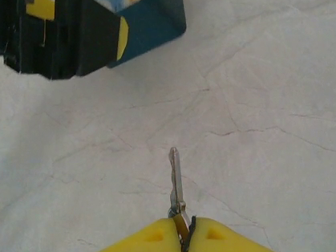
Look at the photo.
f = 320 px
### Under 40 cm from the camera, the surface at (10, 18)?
Yes.

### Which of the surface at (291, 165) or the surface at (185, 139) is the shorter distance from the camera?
surface at (291, 165)

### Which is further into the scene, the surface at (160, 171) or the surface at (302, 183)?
surface at (160, 171)

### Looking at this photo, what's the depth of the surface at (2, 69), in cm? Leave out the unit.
57.2

